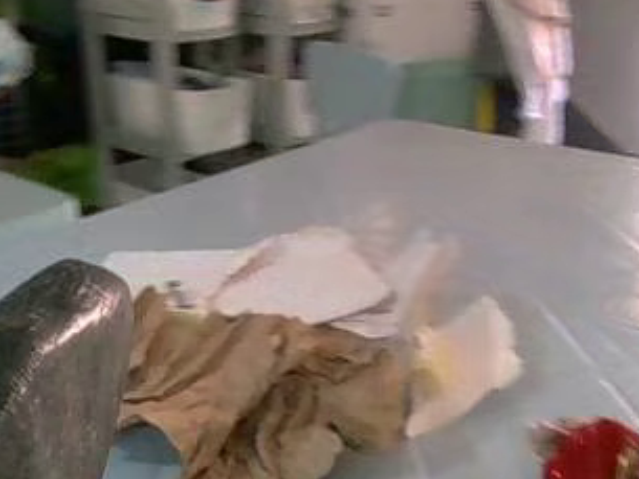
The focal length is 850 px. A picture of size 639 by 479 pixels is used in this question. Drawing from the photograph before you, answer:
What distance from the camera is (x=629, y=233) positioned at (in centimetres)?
64.7

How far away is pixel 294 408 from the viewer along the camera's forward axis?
34.8 centimetres

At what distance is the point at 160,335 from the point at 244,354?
0.046m

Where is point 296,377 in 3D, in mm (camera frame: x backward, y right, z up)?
(-368, -10, -59)

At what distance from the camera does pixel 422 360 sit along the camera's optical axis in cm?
36.6

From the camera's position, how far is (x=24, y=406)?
70 millimetres

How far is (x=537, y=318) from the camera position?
0.490 m

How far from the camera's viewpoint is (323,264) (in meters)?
0.513

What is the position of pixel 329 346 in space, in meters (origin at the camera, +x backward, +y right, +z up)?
(-0.387, 0.005, -0.048)

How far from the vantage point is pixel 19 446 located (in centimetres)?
7.0

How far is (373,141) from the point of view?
921 millimetres

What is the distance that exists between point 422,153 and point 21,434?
0.831 metres

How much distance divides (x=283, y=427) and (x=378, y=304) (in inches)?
5.18

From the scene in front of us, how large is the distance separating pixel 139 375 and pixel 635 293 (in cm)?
31.8

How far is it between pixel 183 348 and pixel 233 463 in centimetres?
7.7

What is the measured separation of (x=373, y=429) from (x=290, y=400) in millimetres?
42

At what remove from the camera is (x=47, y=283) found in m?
0.090

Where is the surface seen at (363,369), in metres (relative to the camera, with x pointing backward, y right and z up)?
(-0.362, 0.019, -0.055)
